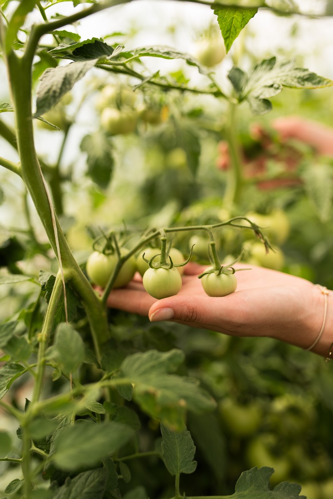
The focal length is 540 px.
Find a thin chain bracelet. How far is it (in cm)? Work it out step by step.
Pixel: (321, 331)
Edges: (323, 286), (325, 361)
Apparent size = sqrt((325 - 323)^2 + (361 - 286)^2) = 75 px
True size: about 6.7 cm
Distance from the camera = focal length * true size / apparent size = 540 * 6.7 / 75 = 48.2 cm
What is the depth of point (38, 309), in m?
0.425
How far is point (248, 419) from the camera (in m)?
0.652
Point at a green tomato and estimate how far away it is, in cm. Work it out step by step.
Pixel: (157, 251)
Edges: (136, 260), (184, 258)
Apparent size = sqrt((184 - 136)^2 + (260 - 258)^2) = 48 px
True size: about 3.8 cm
Distance from the camera = focal length * true size / apparent size = 540 * 3.8 / 48 = 42.8 cm
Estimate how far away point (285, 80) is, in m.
0.384
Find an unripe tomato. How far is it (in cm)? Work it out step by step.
Pixel: (107, 267)
Edges: (85, 267), (135, 270)
Apparent size = sqrt((135 - 85)^2 + (270 - 267)^2) = 50 px
True size: about 4.0 cm
Distance from the camera = focal length * true size / apparent size = 540 * 4.0 / 50 = 43.2 cm
